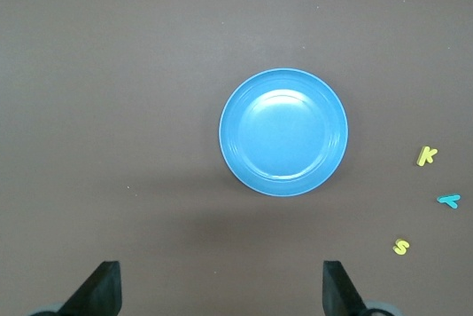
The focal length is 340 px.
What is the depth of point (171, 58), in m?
0.540
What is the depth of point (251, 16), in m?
0.536
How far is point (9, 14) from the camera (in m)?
0.531
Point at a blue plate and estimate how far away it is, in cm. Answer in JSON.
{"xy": [283, 125], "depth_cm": 54.6}
